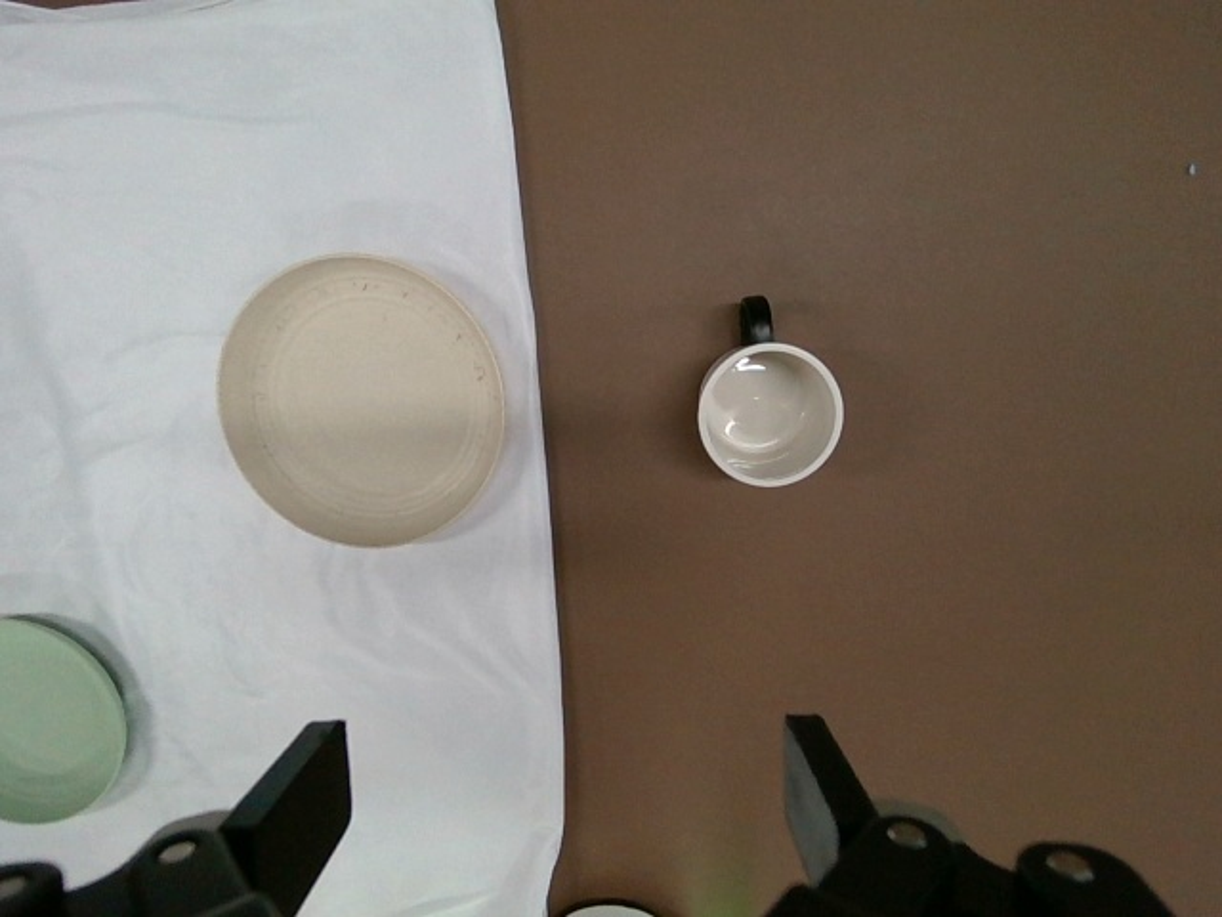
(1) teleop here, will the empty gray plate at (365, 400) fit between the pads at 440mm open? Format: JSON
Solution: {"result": true}
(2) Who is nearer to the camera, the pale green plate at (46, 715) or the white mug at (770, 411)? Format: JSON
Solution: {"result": "white mug"}
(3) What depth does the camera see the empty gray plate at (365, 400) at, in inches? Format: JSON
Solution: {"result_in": 22.7}
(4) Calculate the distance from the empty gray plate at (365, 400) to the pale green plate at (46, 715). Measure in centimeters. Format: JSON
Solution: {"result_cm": 42.6}
